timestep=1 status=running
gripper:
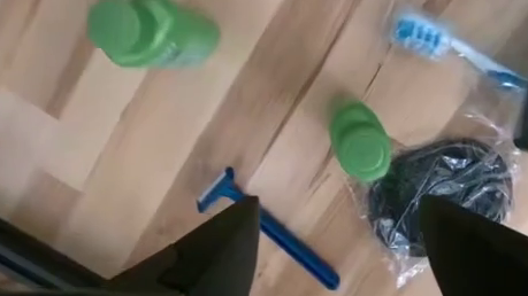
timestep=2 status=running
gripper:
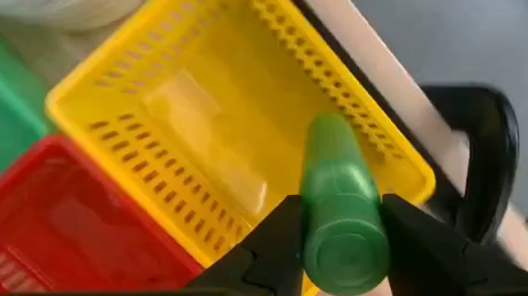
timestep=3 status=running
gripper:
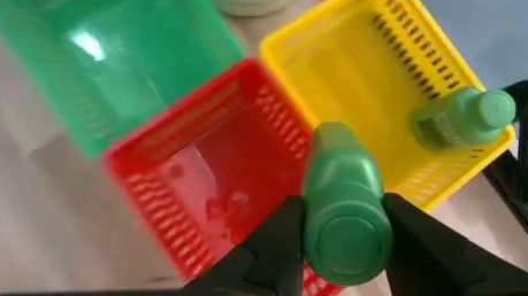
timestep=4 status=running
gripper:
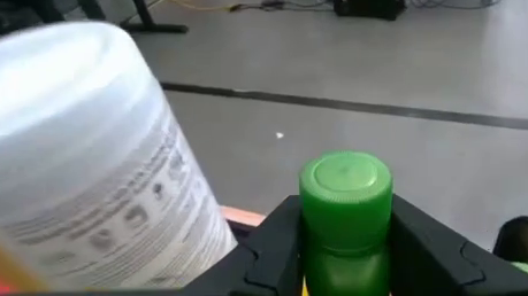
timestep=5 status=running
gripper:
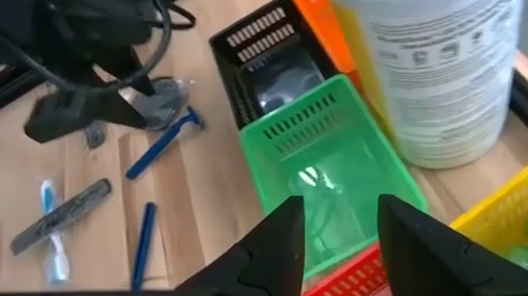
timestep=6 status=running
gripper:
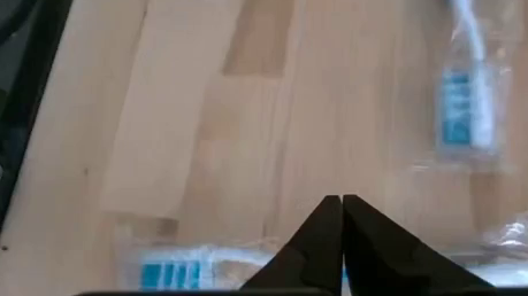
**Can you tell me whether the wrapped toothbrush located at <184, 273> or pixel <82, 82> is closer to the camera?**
The wrapped toothbrush located at <184, 273>

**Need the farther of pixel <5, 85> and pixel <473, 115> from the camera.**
Pixel <5, 85>

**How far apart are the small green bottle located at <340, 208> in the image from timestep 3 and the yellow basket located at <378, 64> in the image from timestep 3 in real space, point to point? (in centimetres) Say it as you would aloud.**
Twenty-four centimetres

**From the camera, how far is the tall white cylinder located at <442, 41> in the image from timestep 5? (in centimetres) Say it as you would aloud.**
Eighteen centimetres

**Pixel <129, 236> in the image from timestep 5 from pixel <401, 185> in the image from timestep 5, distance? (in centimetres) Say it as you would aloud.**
Thirty-one centimetres

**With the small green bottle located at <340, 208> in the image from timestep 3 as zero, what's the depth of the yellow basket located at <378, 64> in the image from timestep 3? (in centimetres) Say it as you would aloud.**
Twenty-one centimetres

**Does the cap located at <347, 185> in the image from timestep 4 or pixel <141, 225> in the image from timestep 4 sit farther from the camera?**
Pixel <141, 225> in the image from timestep 4

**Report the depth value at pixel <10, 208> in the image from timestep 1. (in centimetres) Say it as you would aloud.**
Twenty-nine centimetres

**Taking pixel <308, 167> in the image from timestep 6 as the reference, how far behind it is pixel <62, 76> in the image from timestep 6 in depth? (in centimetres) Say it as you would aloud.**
Six centimetres

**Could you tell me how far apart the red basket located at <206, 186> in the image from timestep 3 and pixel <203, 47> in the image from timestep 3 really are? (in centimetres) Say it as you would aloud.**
Eleven centimetres

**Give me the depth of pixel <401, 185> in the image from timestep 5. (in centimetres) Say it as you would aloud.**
Twenty-eight centimetres

